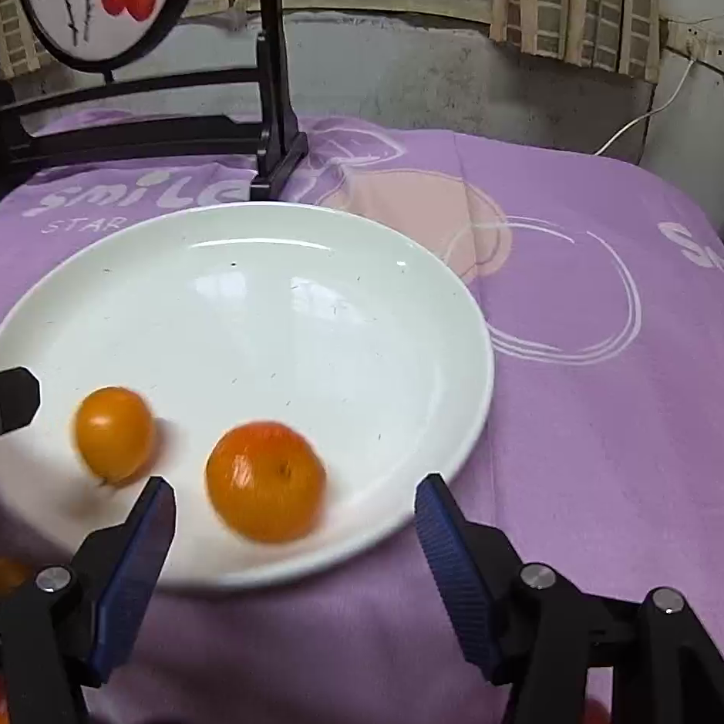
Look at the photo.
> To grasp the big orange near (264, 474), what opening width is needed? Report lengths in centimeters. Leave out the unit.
4.2
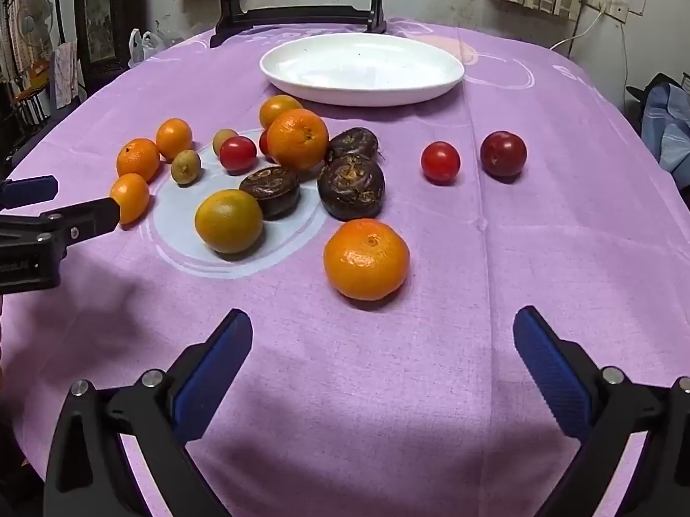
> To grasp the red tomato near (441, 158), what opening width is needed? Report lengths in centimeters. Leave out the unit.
2.9
